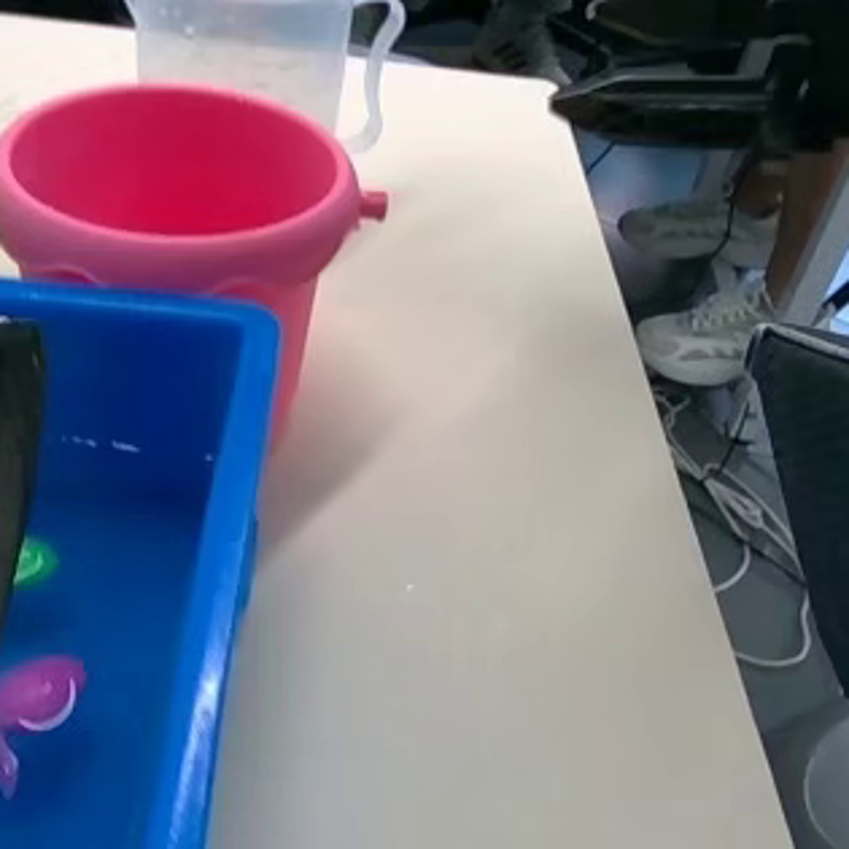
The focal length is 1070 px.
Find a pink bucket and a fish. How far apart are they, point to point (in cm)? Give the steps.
Pink bucket: at (195, 190), depth: about 38.0 cm
Fish: at (33, 696), depth: about 24.6 cm
Gap in the image plane: about 14.6 cm
Depth gap = 38.0 - 24.6 = 13.4 cm
Straight-line distance = sqrt(gap in the image plane^2 + depth gap^2) = sqrt(14.6^2 + 13.4^2) = 19.8 cm
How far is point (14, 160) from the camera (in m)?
0.33
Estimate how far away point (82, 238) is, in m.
0.30
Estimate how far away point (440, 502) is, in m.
0.36
